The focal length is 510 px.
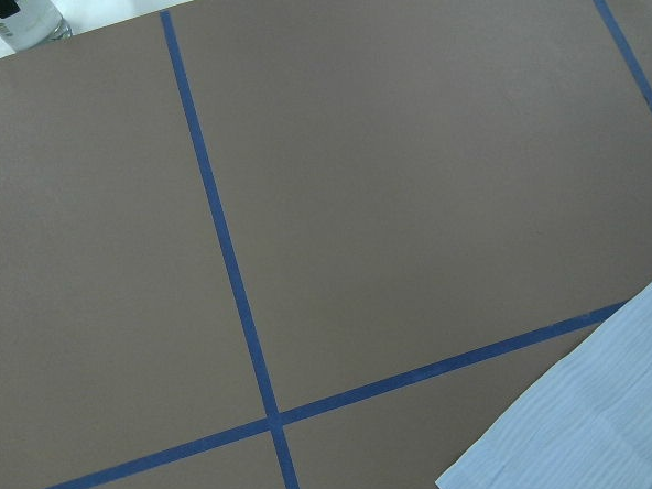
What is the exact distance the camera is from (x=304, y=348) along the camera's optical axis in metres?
0.418

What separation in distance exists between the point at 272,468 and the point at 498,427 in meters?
0.179

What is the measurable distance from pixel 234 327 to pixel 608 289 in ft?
1.019

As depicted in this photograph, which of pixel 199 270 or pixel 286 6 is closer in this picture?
pixel 199 270

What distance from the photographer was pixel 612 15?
1.580ft

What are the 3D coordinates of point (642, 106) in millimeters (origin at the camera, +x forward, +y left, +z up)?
(458, -284, 124)

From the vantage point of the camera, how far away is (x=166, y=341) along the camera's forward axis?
425 millimetres

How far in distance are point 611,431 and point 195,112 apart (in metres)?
0.440

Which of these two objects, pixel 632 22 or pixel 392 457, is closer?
pixel 392 457

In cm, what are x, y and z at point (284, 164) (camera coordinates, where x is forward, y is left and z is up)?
(45.8, 3.7, 7.1)

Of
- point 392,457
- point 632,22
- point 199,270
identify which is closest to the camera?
point 392,457

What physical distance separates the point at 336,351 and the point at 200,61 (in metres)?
0.299

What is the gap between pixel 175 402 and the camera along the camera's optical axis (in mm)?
412

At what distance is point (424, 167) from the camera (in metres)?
0.452

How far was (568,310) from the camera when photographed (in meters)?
0.417

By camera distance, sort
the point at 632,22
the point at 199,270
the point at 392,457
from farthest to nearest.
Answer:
the point at 632,22
the point at 199,270
the point at 392,457

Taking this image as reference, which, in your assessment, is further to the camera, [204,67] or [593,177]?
[204,67]

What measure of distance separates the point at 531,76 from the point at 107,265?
415mm

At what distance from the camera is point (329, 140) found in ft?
1.517

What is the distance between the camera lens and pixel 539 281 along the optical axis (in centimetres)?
42.4

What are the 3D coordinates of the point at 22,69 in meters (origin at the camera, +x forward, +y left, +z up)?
(0.494, 0.292, 0.168)

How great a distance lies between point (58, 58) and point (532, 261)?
476 mm

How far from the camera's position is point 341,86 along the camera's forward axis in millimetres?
475
